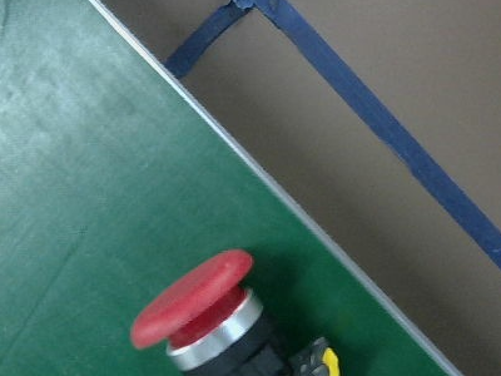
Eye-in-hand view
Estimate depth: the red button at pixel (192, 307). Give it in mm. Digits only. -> 154
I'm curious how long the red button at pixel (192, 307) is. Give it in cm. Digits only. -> 3.9
